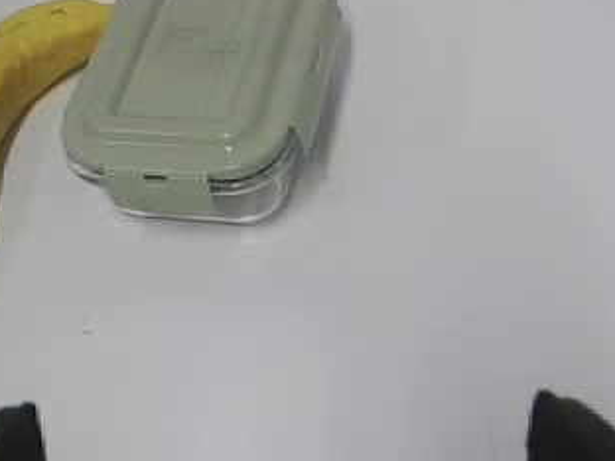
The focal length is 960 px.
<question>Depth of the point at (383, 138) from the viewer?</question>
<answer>The depth is 46.3 cm.</answer>
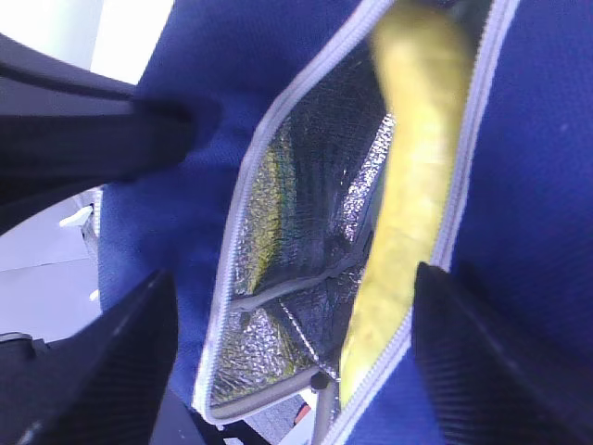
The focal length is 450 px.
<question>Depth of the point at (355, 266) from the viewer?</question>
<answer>The depth is 32.5 cm.</answer>
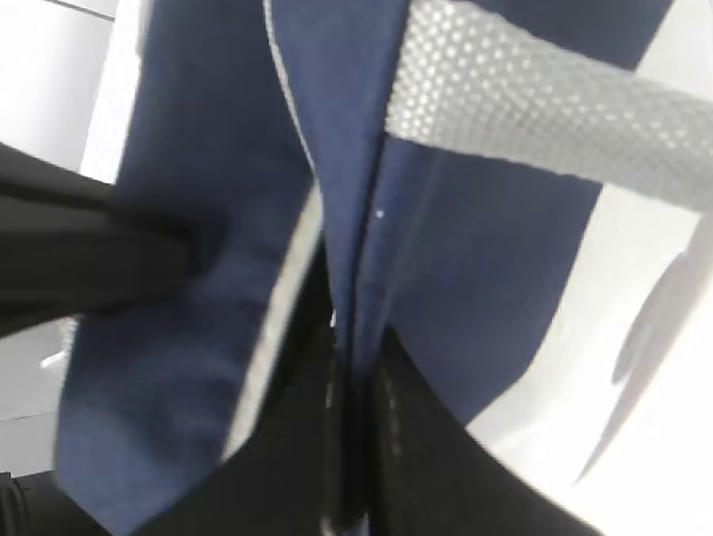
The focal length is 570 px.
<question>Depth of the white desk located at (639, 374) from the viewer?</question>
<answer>The depth is 28.1 cm.</answer>
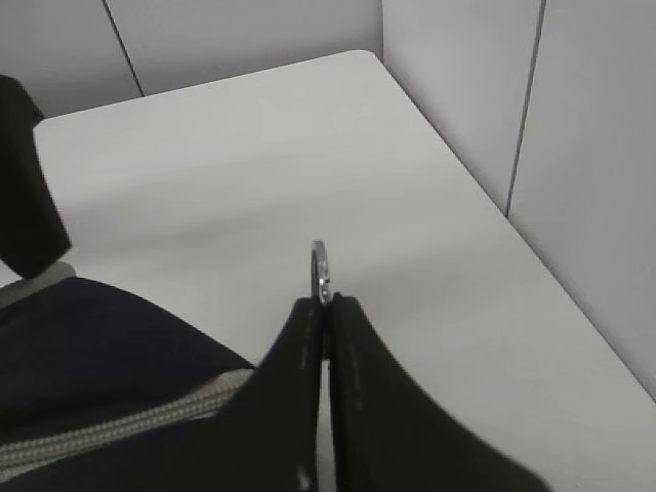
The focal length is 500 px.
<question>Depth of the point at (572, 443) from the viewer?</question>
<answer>The depth is 30.6 cm.</answer>
